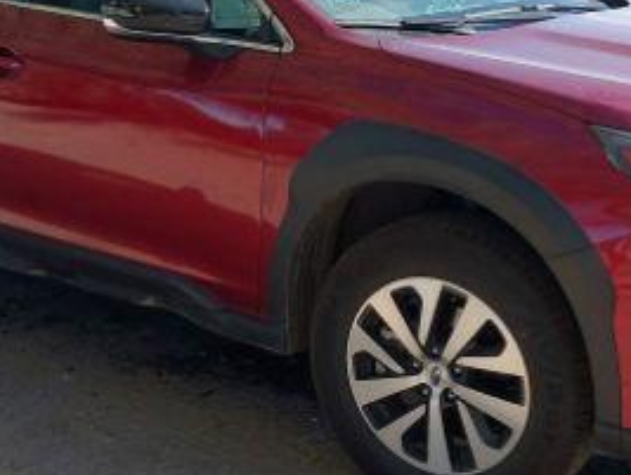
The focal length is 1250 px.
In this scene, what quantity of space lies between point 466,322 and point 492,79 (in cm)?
61

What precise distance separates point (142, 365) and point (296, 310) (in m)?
1.06

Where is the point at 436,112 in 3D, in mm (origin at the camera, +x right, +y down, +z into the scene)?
(300, -312, 3099)

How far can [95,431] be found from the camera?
3874mm

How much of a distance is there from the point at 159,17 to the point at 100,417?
4.28 feet

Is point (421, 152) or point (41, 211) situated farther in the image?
point (41, 211)

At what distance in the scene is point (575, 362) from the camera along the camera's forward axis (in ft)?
9.84

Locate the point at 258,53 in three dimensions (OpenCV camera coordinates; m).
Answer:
(-0.16, -0.51, 3.44)

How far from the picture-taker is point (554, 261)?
9.58ft

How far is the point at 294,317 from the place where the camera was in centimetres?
352

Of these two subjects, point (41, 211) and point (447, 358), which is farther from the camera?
point (41, 211)

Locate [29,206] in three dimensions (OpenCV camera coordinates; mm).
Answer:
(-928, -100, 4069)

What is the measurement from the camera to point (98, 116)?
377cm

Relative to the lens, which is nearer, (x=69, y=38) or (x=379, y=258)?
(x=379, y=258)

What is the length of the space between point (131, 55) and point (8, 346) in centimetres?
140

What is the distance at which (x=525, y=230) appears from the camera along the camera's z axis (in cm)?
295

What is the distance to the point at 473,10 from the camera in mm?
3850

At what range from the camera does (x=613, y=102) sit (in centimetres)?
293

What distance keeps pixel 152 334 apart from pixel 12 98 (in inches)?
43.3

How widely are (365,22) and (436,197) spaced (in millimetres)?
555

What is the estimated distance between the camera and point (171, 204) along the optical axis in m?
3.66
